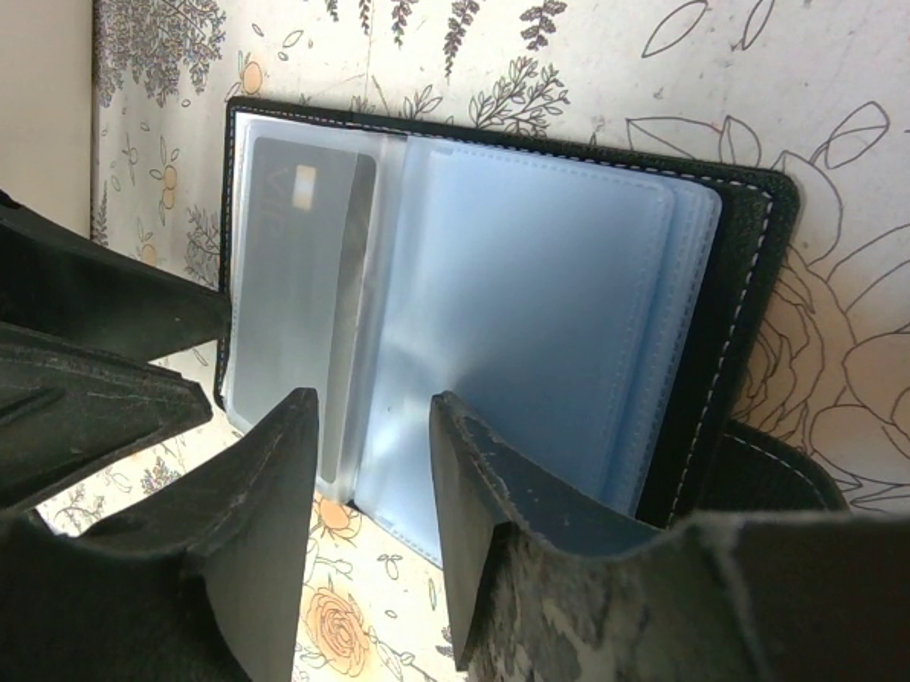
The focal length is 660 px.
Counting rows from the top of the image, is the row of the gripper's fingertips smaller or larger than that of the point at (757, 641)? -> Smaller.
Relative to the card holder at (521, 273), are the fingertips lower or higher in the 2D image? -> Lower.
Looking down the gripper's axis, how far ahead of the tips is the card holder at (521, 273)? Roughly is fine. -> 1 cm.
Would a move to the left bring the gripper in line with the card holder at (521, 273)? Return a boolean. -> False
